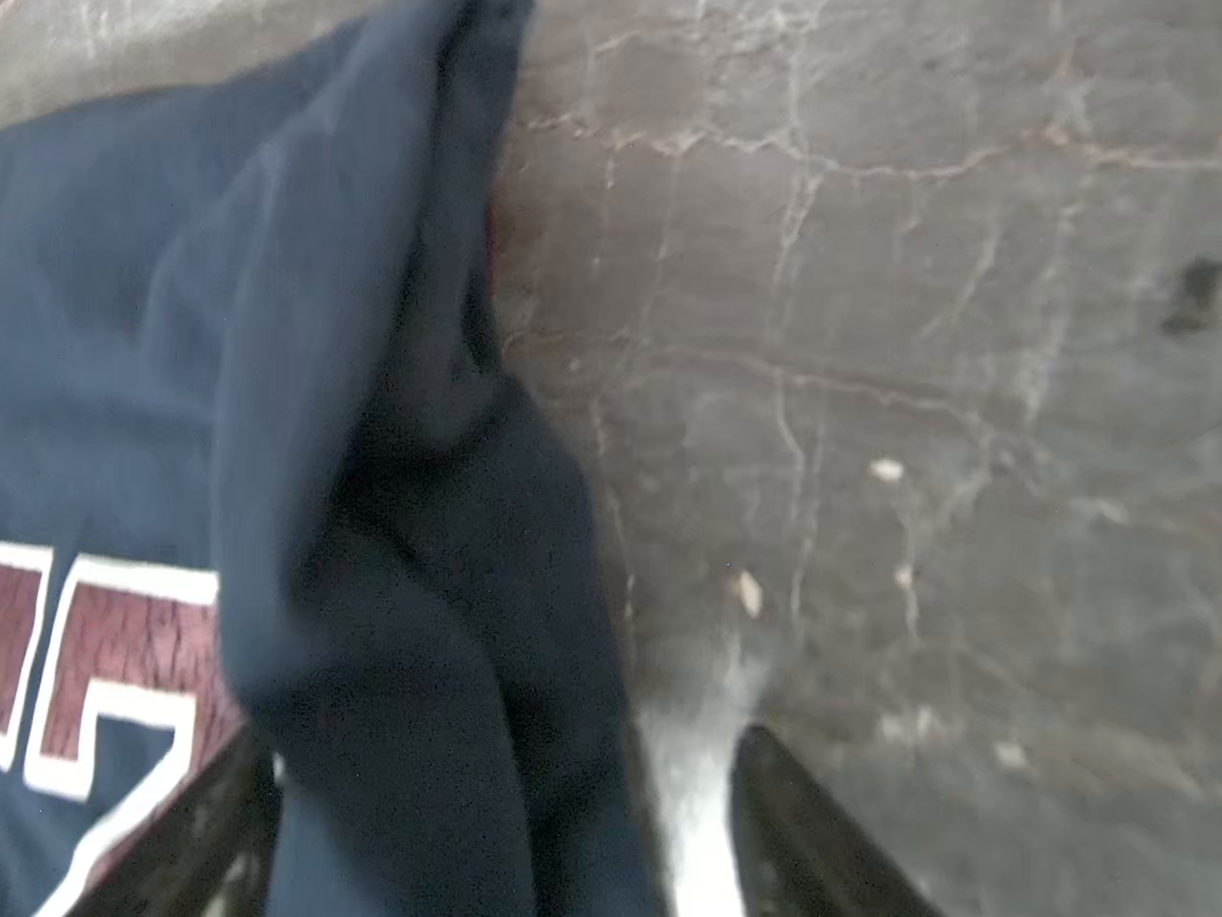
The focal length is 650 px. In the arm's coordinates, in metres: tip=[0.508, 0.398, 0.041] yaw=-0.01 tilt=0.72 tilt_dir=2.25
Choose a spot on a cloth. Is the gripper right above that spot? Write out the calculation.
Cloth: at (74, 512)
Going straight down, the gripper lands at: (542, 718)
Error right in the picture: about -0.118 m
Error up in the picture: about 0.025 m
Picture right, in the arm's axes = (cos(yaw), sin(yaw)) = (cos(-0.01), sin(-0.01)) = (1.000, -0.010)
Picture up, in the arm's axes = (-sin(yaw), cos(yaw)) = (0.010, 1.000)
Move = error right * picture right + error up * picture up = -0.118 * (1.000, -0.010) + 0.025 * (0.010, 1.000) = (-0.118, 0.026) m
New position = tip + move = (0.508, 0.398) + (-0.118, 0.026) = (0.390, 0.424) m
Length of the move = sqrt((-0.118)^2 + 0.026^2) = 0.121 m
Lined up (within 0.02 m)? 0.121 >= 0.02, so no
